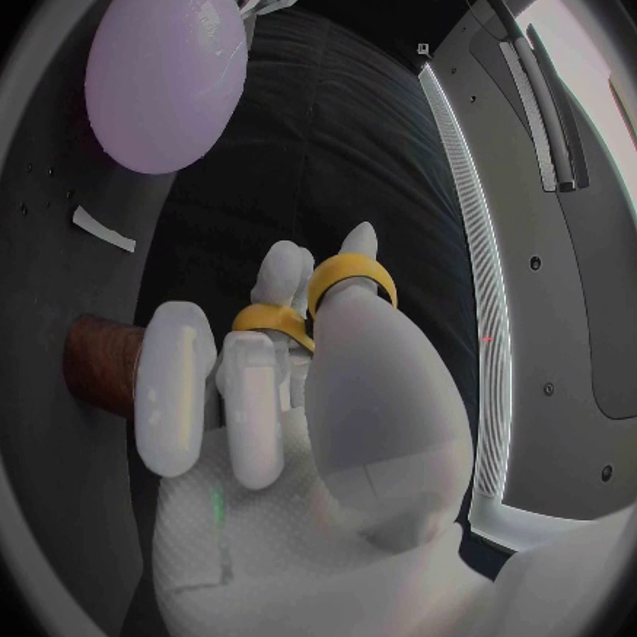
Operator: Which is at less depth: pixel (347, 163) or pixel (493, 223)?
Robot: pixel (347, 163)
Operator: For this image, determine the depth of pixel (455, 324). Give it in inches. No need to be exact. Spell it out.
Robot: forty-one inches
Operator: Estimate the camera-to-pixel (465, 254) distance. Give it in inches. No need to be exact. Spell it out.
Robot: forty-six inches
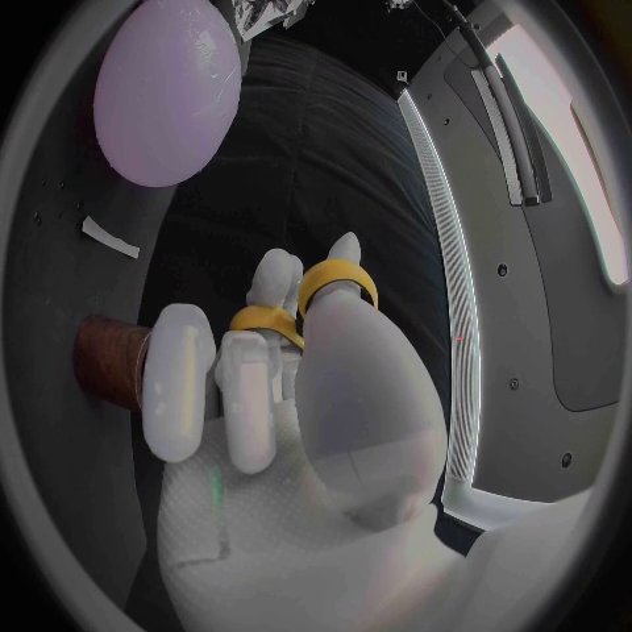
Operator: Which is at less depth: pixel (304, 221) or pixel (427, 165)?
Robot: pixel (304, 221)
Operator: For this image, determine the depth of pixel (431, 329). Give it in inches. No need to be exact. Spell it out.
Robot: forty-one inches
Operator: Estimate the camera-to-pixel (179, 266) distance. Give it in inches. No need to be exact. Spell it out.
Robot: twenty-one inches
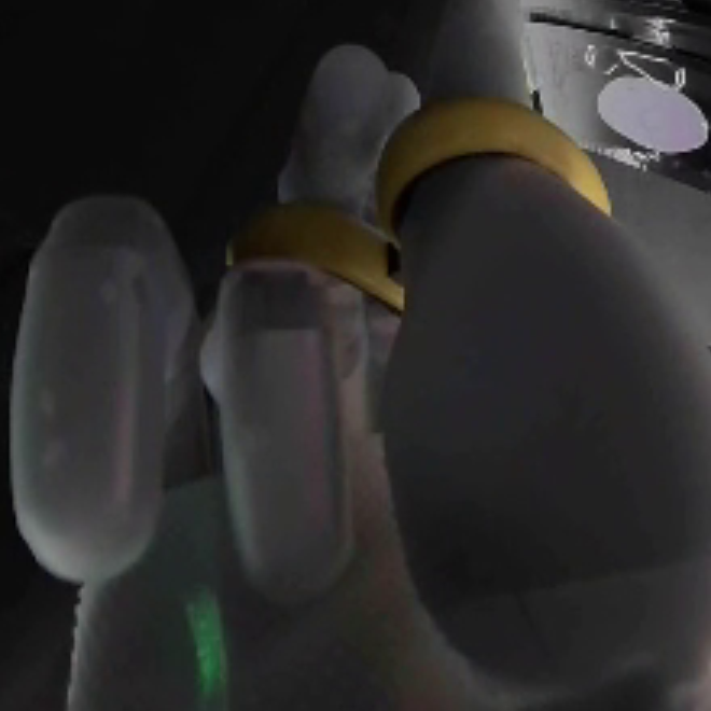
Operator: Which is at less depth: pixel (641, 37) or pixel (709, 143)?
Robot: pixel (641, 37)
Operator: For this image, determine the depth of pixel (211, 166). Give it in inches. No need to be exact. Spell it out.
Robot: eighteen inches
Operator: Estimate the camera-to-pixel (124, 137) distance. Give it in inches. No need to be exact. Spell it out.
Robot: fourteen inches
